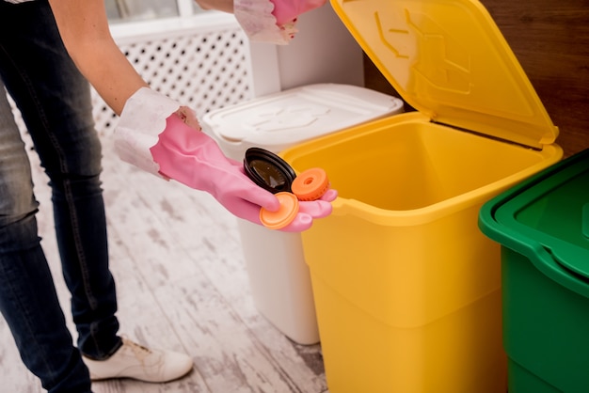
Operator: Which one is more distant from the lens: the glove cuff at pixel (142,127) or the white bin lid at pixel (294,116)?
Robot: the white bin lid
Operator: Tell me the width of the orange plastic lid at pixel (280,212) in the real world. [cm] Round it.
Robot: 6 cm
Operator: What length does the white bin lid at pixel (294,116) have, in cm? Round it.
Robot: 40 cm
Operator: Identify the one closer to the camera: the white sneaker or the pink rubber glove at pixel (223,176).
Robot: the pink rubber glove
